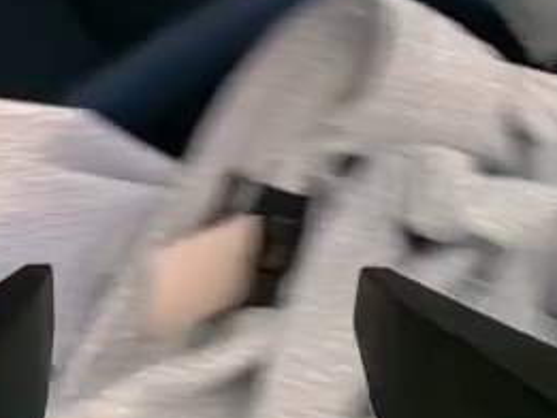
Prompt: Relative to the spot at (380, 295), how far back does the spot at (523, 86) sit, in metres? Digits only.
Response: 0.146

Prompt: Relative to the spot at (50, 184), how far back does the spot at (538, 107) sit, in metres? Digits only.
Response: 0.059

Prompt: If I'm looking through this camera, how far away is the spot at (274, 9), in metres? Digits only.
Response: 0.238

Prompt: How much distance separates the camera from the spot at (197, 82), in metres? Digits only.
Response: 0.241

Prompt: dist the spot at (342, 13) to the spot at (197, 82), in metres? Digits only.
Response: 0.053

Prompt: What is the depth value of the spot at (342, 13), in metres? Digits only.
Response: 0.233

